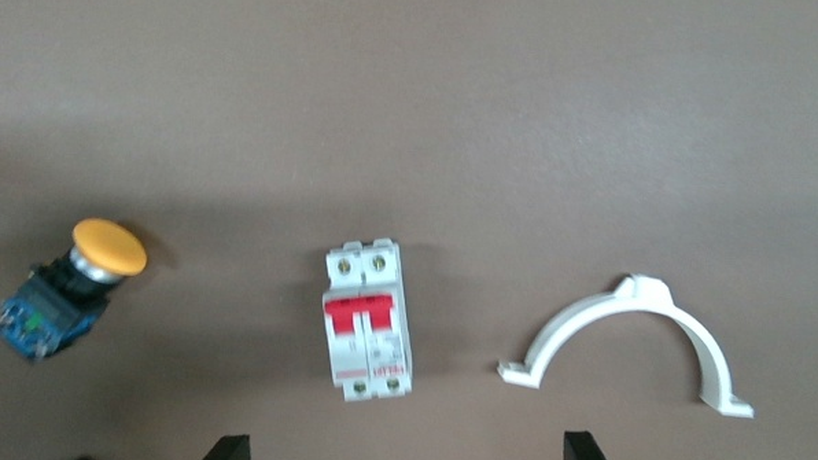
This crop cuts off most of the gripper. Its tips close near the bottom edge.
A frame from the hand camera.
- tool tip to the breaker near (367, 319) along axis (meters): 0.08
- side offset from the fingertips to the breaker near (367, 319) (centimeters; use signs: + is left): 2
